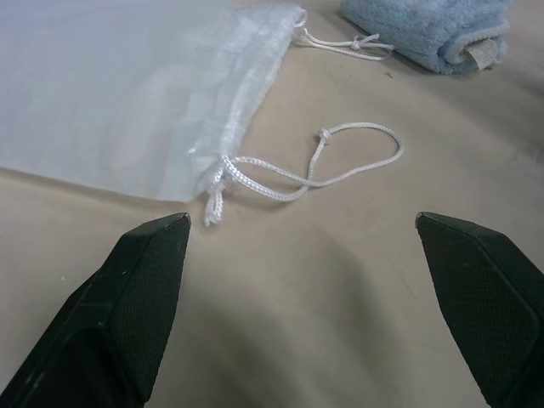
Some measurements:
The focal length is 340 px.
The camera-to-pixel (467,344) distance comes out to 7.5 centimetres.
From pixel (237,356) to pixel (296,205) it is 6.7 centimetres.
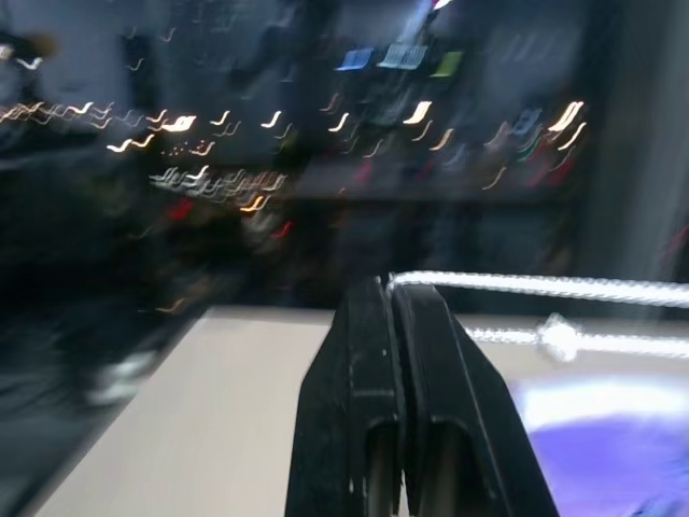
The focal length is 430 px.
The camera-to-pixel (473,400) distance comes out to 6.2 centimetres.
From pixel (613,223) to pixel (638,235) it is 6.3 centimetres.
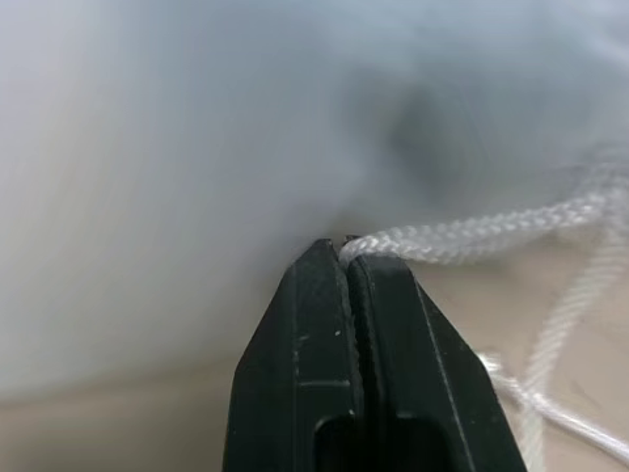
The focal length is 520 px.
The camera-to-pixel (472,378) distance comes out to 6.4 centimetres.
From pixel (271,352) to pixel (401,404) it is 1.7 centimetres.
